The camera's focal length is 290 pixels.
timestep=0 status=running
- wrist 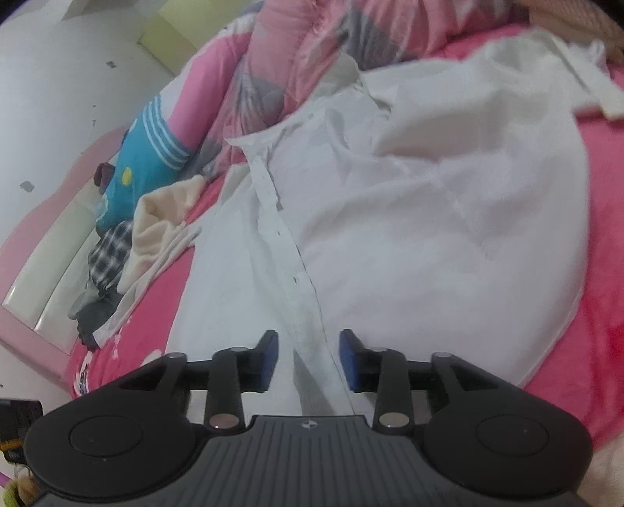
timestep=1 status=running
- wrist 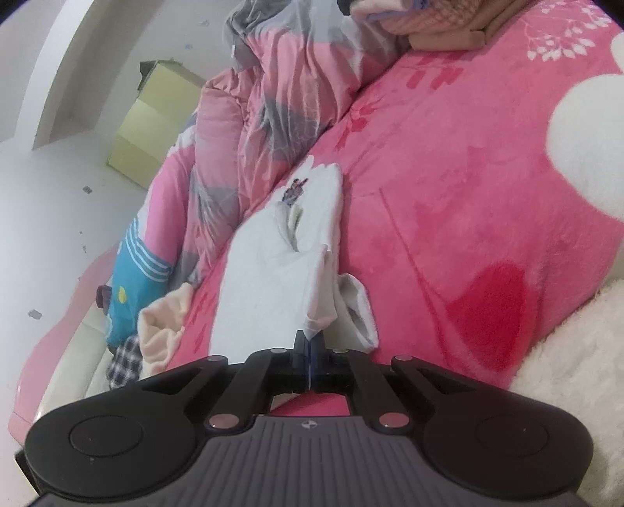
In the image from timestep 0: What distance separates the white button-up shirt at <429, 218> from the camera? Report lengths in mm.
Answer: 168
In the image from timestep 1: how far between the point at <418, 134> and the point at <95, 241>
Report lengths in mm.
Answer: 2036
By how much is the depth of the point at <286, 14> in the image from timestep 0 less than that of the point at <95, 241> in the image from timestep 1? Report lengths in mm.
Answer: 1036
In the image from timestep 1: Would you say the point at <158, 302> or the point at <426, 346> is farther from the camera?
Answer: point at <158, 302>
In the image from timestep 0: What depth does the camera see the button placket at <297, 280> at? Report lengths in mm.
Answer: 180
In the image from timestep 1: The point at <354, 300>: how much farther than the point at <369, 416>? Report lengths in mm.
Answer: 120
